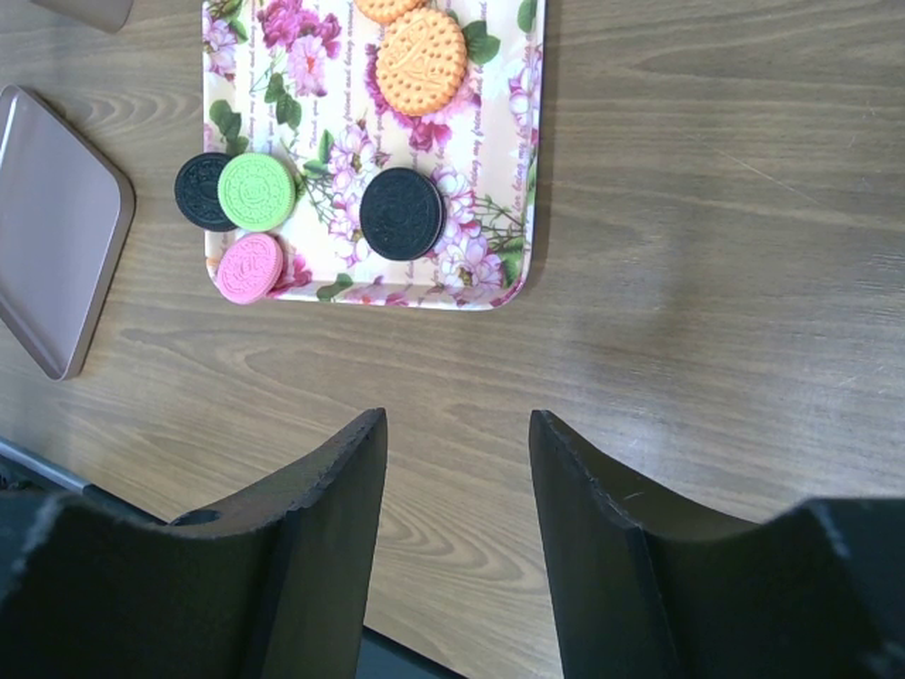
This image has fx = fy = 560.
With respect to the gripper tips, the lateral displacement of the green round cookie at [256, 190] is five inches to the left.
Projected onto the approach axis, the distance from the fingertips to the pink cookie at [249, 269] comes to six inches.
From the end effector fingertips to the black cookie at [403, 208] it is six inches.
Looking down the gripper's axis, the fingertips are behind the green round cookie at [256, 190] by seven inches.
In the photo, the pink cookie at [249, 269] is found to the left of the gripper.
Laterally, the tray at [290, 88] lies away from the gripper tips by four inches to the left.
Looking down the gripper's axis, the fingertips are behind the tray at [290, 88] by nine inches.
